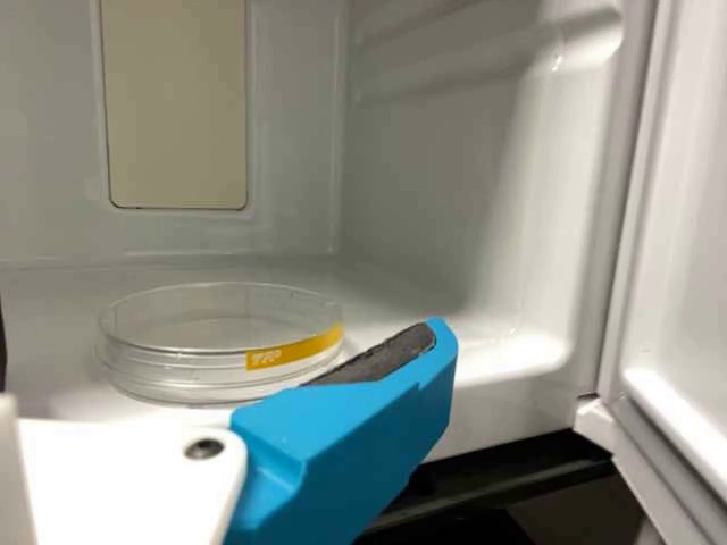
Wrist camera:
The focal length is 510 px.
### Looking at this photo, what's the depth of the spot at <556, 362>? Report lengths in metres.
0.186 m.

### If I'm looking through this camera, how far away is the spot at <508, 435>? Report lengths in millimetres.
186 mm.

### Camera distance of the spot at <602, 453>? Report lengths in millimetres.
193 mm.

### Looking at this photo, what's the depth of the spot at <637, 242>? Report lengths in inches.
6.7 in.

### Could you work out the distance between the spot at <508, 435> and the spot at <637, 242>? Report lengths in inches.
3.2 in.

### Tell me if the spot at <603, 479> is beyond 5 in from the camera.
Yes.

